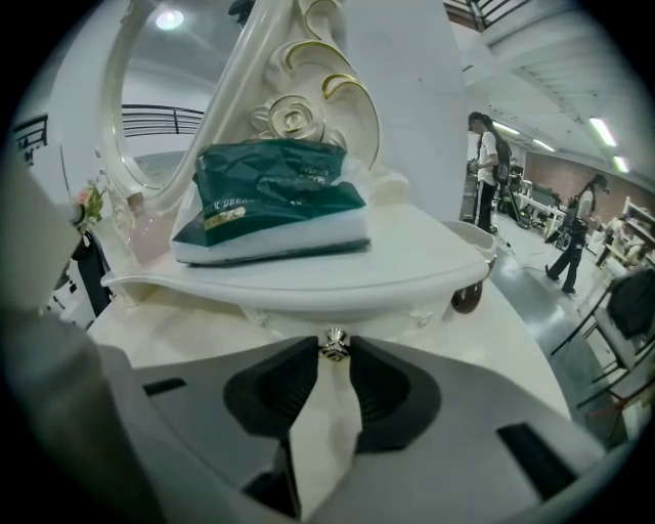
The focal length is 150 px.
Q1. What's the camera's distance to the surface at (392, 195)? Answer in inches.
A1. Close to 7 inches.

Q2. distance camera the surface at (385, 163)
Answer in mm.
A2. Its depth is about 168 millimetres.

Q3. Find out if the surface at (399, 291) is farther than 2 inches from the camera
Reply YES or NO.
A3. YES

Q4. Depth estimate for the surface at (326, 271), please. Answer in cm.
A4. Close to 8 centimetres.

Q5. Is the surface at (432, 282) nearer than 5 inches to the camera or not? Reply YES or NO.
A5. YES

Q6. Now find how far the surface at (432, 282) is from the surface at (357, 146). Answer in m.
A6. They're about 0.15 metres apart.

